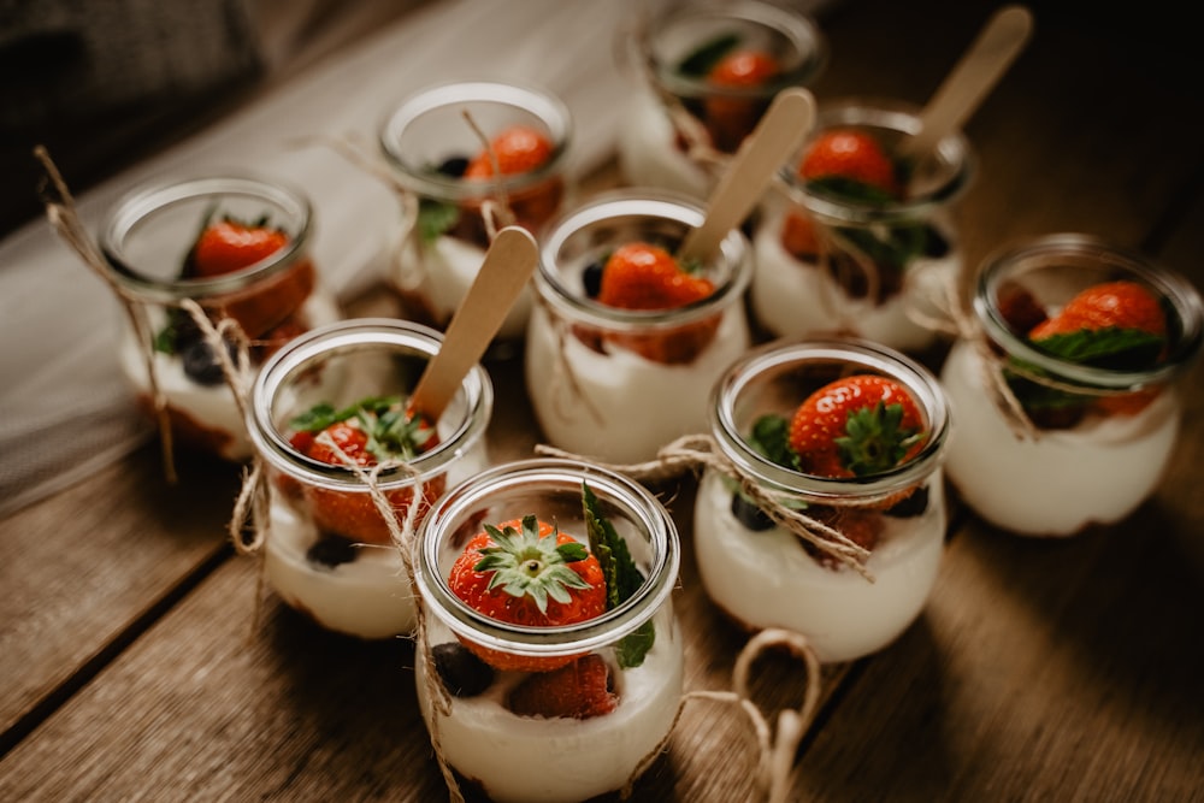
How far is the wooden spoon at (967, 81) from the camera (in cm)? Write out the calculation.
Edge pixels: (1027, 7), (915, 156)
True size parallel to the image plane ~ 5.8 cm
Apparent size = sqrt((1027 - 915)**2 + (156 - 7)**2) = 186 px
Focal length ~ 1500 px
Distance = focal length * true size / apparent size = 1500 * 5.8 / 186 = 46.8 cm
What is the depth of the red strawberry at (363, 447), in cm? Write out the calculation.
Edge pixels: (288, 441), (439, 441)
True size parallel to the image plane ~ 3.9 cm
Apparent size = 439 - 288 = 151 px
Distance = focal length * true size / apparent size = 1500 * 3.9 / 151 = 38.7 cm
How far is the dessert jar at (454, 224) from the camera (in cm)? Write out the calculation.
Edge pixels: (445, 85), (445, 325)
True size parallel to the image plane ~ 7.8 cm
Apparent size = 325 - 85 = 240 px
Distance = focal length * true size / apparent size = 1500 * 7.8 / 240 = 48.8 cm
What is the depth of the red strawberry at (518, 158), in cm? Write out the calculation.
Edge pixels: (462, 112), (528, 224)
True size parallel to the image plane ~ 4.2 cm
Apparent size = sqrt((528 - 462)**2 + (224 - 112)**2) = 130 px
Distance = focal length * true size / apparent size = 1500 * 4.2 / 130 = 48.5 cm
